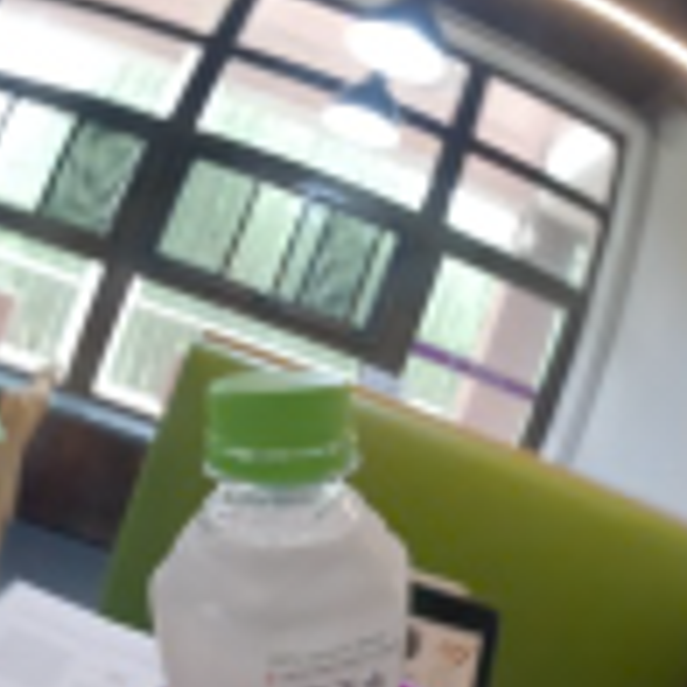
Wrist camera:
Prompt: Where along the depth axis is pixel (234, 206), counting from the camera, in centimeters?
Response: Somewhere near 331.9 cm.

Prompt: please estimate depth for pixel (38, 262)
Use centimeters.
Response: Estimated at 313.9 cm.

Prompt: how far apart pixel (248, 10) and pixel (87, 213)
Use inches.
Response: Around 62.3 in.

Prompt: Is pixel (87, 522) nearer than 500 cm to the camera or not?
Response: yep

